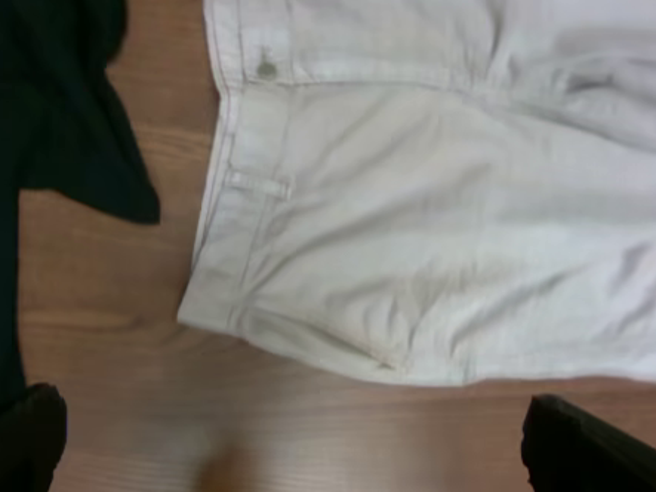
How far from the camera would you say the spot at pixel x=308, y=202 is?
Answer:
Depth: 41 centimetres.
How far from the camera would you say the spot at pixel x=399, y=120 is?
Answer:
Depth: 42 centimetres.
How far from the camera would you say the spot at pixel x=320, y=326 is?
Answer:
Depth: 41 centimetres.
How far from the camera would you say the spot at pixel x=288, y=261 is?
Answer:
Depth: 41 centimetres.
